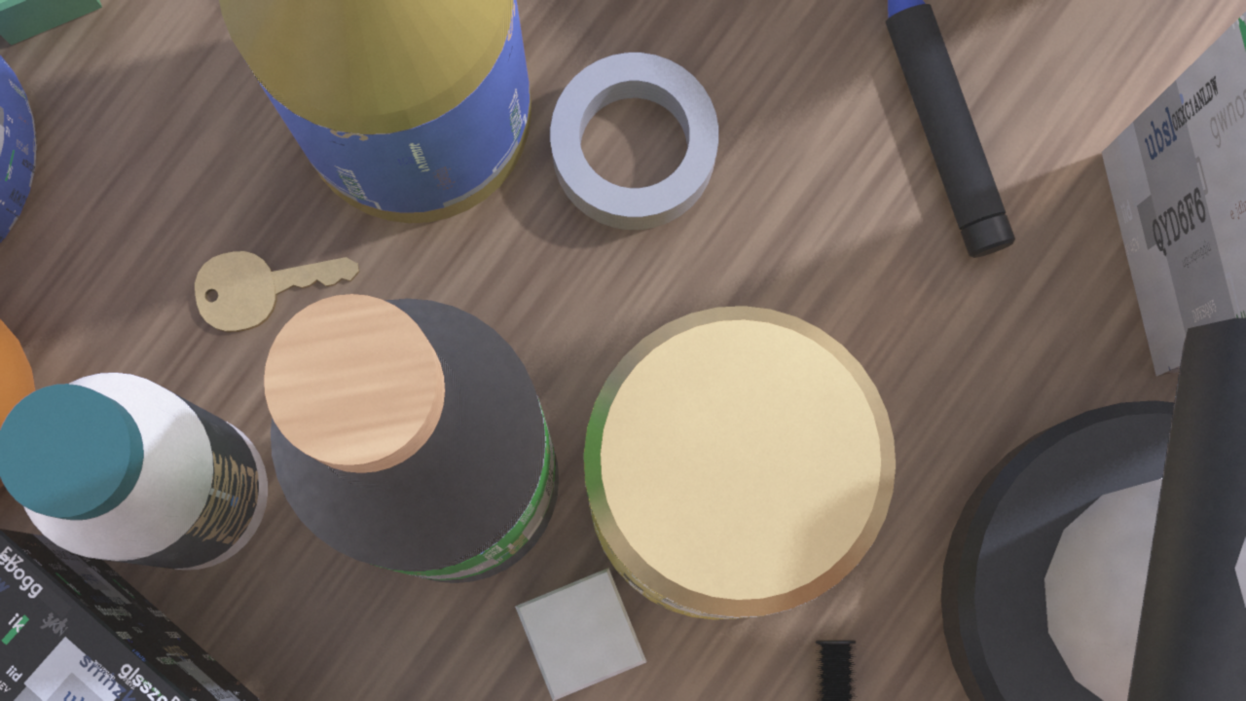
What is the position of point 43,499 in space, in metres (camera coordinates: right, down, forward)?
(-0.129, 0.033, 0.437)

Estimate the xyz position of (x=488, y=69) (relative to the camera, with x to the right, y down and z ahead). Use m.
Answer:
(-0.033, -0.068, 0.476)

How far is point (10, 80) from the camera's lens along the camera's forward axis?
564 millimetres

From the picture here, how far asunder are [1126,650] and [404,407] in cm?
20.4

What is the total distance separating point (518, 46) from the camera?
50.9 cm

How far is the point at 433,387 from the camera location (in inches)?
13.43

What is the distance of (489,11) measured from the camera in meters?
0.458

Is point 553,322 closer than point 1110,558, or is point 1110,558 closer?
point 1110,558

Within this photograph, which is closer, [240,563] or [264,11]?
[264,11]

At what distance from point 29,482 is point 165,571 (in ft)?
0.437

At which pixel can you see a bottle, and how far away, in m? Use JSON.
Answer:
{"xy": [410, 437], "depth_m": 0.340}

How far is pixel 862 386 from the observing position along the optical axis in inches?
18.29

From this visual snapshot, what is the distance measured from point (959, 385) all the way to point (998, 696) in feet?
0.312

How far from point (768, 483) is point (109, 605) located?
0.588 ft

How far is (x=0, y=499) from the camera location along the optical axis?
56.9 centimetres

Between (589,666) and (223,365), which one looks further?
(223,365)

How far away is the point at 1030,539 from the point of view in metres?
0.534

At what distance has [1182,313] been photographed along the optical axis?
53.9 cm
